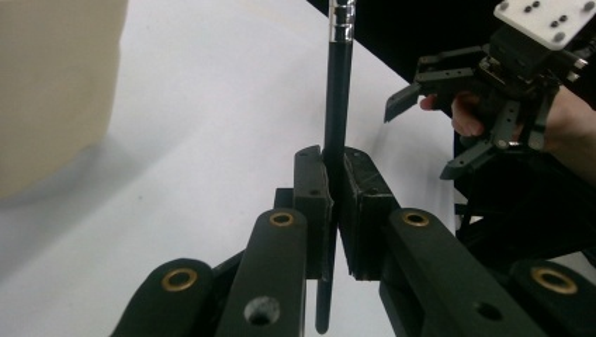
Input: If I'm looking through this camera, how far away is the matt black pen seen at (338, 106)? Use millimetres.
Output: The depth is 91 mm.
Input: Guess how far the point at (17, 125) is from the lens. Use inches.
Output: About 4.5 in from the camera.
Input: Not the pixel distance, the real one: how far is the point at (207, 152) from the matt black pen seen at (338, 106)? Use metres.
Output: About 0.154 m, straight-line.
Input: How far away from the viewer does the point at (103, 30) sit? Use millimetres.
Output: Somewhere near 119 mm.
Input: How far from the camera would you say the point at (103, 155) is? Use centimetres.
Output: Approximately 18.3 cm.
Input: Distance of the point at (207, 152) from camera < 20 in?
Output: yes
